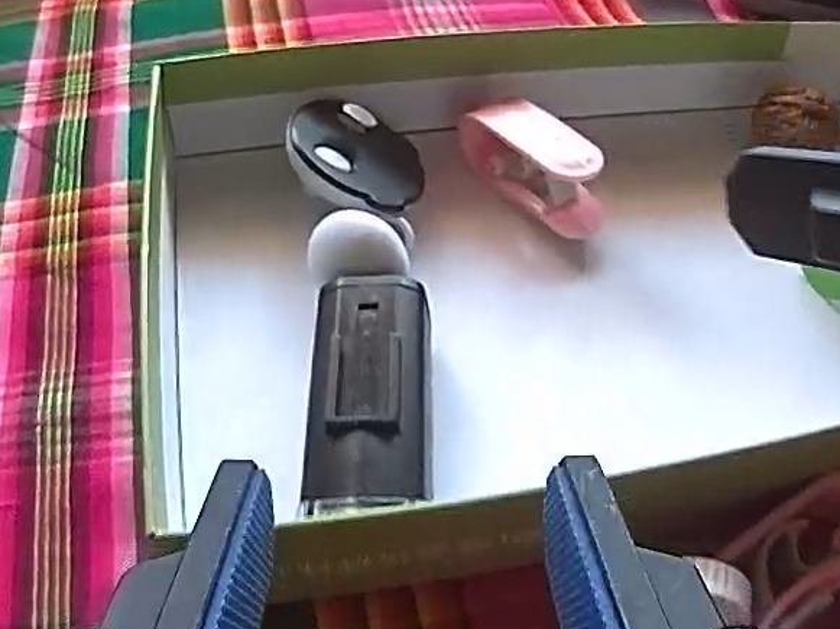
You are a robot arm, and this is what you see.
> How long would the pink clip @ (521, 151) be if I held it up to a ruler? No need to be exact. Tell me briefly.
Maybe 5 centimeters.
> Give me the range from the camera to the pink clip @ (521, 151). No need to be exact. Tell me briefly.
About 23 centimeters.
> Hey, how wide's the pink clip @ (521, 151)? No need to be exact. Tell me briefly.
Looks like 3 centimeters.
